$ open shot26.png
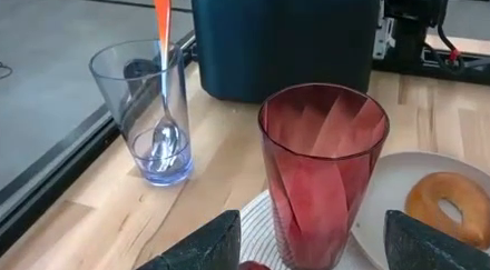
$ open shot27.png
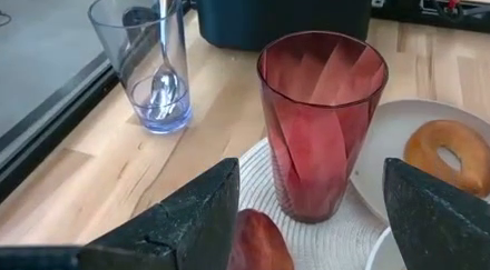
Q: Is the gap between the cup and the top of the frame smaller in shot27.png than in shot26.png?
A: yes
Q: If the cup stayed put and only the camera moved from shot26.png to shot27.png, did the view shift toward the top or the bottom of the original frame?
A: the bottom
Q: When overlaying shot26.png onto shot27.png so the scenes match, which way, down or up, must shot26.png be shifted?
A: up
